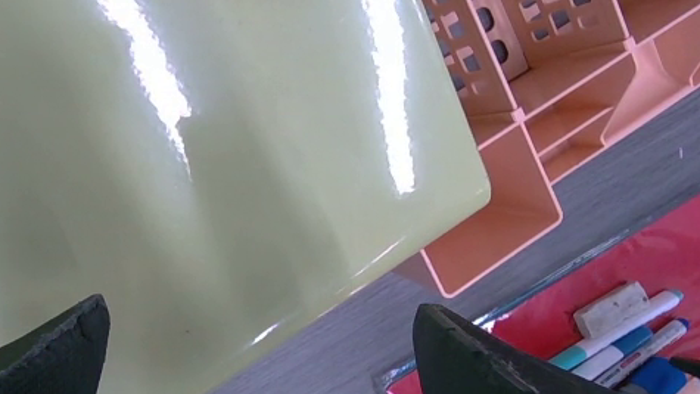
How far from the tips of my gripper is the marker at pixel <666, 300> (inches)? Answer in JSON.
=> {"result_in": 15.9}
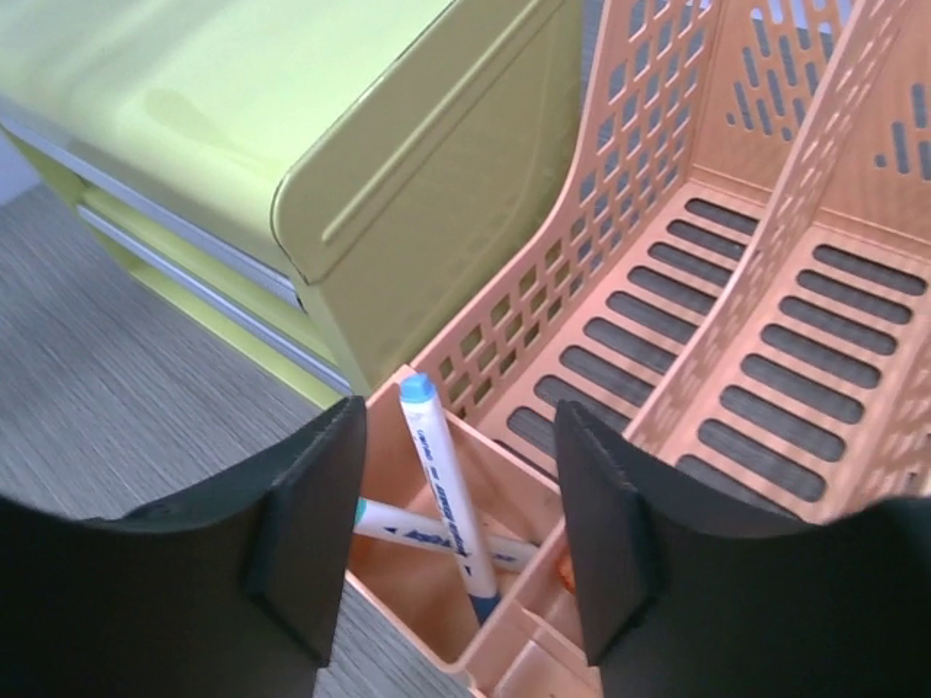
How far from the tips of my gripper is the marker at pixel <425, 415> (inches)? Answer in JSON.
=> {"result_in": 1.0}
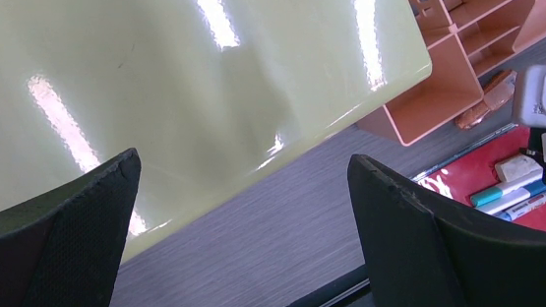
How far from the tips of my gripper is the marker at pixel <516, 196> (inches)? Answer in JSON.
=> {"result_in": 15.2}
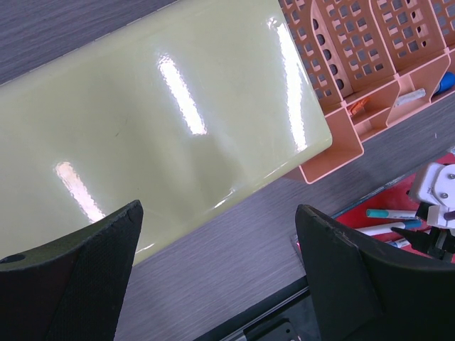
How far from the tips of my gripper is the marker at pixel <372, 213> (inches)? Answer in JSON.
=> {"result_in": 13.9}
